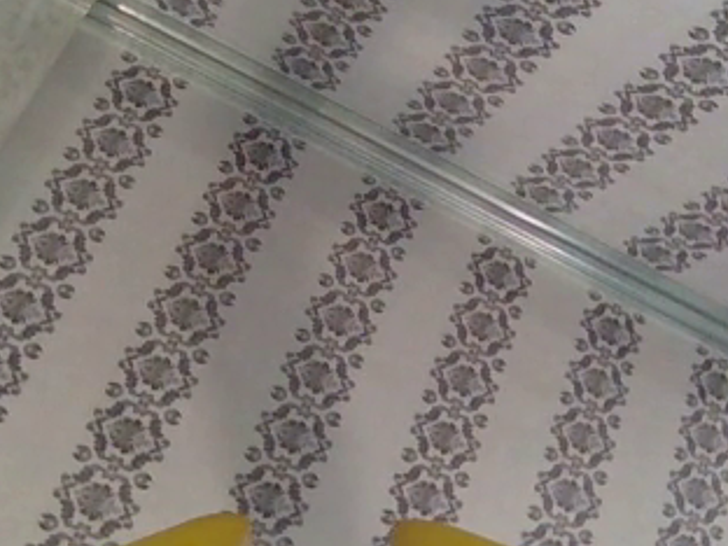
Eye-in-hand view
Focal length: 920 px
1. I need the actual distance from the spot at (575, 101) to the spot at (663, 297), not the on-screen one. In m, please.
0.289 m
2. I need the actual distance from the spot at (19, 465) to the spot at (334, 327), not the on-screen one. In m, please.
0.304 m
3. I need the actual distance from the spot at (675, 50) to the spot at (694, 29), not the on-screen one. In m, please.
0.027 m
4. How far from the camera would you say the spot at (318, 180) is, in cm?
91.3 cm
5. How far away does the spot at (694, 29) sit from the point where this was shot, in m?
0.684 m
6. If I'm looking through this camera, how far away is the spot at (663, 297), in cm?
98.6 cm
